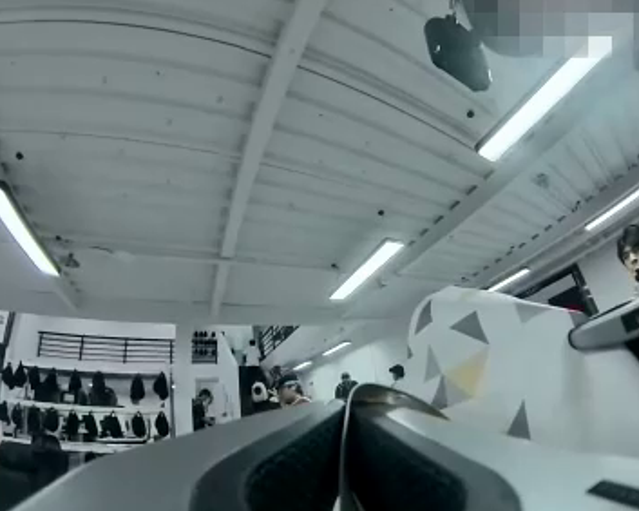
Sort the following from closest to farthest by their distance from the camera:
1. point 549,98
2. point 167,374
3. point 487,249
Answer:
1. point 549,98
2. point 167,374
3. point 487,249

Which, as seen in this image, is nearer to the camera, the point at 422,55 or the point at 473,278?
the point at 422,55

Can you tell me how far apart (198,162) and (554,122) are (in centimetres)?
287.7

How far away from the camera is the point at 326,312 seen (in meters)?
4.74

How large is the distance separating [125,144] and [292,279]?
2.52 meters

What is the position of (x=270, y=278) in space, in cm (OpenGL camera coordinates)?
(-64.3, -29.4, -355.8)

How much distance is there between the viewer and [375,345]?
5636mm

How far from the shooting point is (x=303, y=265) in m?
3.33

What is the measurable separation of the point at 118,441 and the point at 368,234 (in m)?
3.57

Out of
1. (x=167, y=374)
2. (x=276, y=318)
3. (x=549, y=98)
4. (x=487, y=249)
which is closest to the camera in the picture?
(x=549, y=98)

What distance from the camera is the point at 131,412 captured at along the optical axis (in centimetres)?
244.0

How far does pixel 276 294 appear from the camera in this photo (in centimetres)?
401.7

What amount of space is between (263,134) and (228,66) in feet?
1.45

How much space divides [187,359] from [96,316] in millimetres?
1474

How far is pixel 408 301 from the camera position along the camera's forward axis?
16.183 feet

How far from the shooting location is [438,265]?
3.88 metres

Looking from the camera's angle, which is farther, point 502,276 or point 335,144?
point 502,276

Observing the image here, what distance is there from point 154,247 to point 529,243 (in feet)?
16.77

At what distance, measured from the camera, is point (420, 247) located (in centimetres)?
310.0

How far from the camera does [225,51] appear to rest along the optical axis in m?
1.28

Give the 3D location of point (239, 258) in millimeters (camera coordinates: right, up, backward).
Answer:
(-876, -26, -2966)

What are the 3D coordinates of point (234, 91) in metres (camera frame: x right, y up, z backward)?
(-0.517, 0.979, -1.490)

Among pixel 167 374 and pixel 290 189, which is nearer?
pixel 290 189
